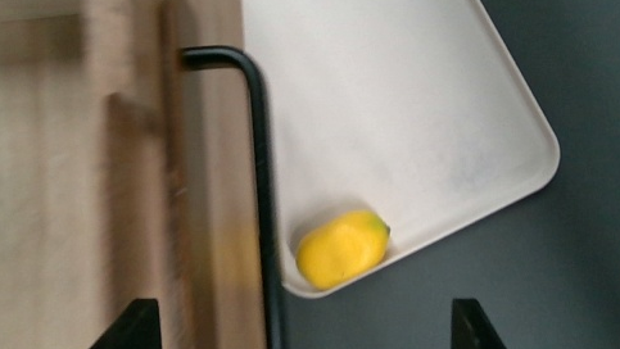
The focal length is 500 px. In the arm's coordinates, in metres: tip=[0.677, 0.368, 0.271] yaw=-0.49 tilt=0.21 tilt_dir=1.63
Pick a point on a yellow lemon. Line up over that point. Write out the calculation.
Yellow lemon: pixel (344, 246)
Where the gripper would land: (358, 218)
Offset right in the picture ≈ -0.011 m
Offset up in the picture ≈ -0.023 m
Picture right, in the arm's axes = (cos(yaw), sin(yaw)) = (cos(-0.49), sin(-0.49)) = (0.882, -0.471)
Picture up, in the arm's axes = (-sin(yaw), cos(yaw)) = (0.471, 0.882)
Move = offset right × picture right + offset up × picture up = -0.011 × (0.882, -0.471) + (-0.023) × (0.471, 0.882) = (-0.021, -0.015) m
Target = tip + move = (0.677, 0.368) + (-0.021, -0.015) = (0.656, 0.353) m
Length of the move = √((-0.021)² + (-0.015)²) = 0.026 m
Already lined up (within 0.02 m)? 0.026 ≥ 0.02, so no
